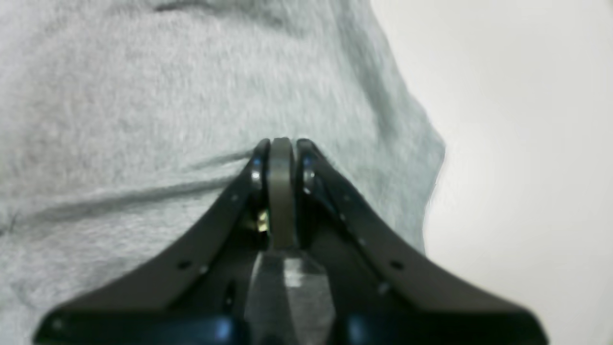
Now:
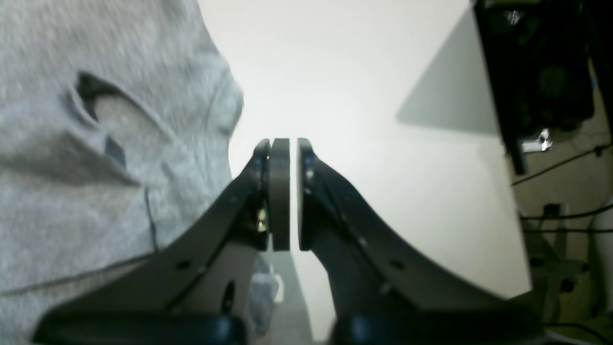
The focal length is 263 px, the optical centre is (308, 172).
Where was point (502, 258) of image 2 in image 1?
out of view
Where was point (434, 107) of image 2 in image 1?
out of view
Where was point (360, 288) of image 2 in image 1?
on the gripper
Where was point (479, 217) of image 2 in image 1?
out of view
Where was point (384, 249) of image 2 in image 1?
on the gripper
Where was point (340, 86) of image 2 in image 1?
out of view
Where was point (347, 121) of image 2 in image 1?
out of view
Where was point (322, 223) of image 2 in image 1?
on the gripper
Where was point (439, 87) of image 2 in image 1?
out of view
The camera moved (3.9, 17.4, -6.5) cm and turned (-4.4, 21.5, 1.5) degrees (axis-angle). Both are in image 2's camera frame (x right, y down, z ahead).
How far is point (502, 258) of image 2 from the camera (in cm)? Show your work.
Match in image 1: out of view, so can't triangulate
Estimated depth ≈ 27.4 cm
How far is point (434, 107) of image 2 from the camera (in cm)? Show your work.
Match in image 1: out of view, so can't triangulate
Estimated depth ≈ 27.3 cm
